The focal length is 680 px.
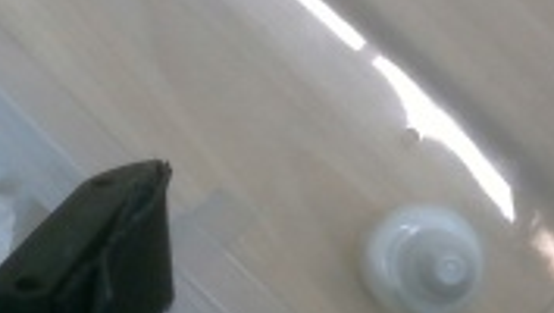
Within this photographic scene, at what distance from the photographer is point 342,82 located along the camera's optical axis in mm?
228

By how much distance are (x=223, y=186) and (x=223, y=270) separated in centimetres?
2.8

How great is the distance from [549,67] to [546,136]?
0.02 metres

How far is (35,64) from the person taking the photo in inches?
9.23

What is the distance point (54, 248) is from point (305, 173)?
153mm

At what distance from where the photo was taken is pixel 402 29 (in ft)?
0.75

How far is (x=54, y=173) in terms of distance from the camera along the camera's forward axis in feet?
0.45

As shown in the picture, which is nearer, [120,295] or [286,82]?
[120,295]

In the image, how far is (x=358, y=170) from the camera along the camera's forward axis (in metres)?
0.23

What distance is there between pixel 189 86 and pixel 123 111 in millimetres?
23

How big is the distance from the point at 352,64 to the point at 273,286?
0.08 m

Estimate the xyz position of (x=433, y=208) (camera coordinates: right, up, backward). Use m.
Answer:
(0.052, -0.017, -0.222)

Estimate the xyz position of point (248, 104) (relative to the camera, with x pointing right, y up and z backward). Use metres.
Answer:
(-0.009, 0.017, -0.229)

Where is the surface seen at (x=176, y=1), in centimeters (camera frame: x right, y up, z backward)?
(-3.3, 5.3, -23.4)

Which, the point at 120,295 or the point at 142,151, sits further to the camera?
the point at 142,151

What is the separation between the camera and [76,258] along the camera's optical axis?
0.07 meters

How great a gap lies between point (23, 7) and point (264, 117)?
0.294ft

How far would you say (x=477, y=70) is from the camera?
226 mm

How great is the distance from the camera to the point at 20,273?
0.07 meters

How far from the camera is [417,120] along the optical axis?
8.89 inches

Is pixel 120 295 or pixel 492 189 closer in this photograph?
pixel 120 295
